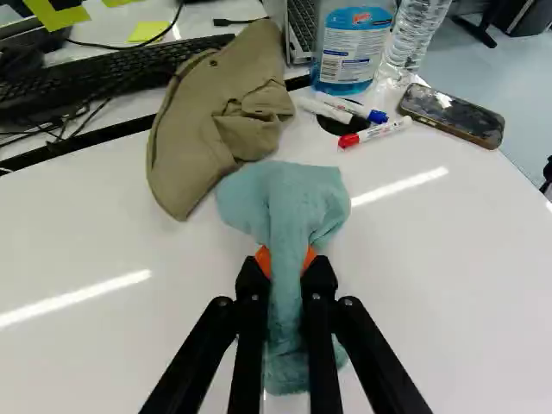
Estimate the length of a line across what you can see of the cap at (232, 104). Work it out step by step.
Real size ≈ 28.4 cm
Opposite edges: (146, 170), (284, 65)
Size in the image = √((284 - 146)² + (170 - 65)²) = 173 px
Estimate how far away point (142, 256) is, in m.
0.243
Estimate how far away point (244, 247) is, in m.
0.247
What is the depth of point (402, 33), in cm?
29.8
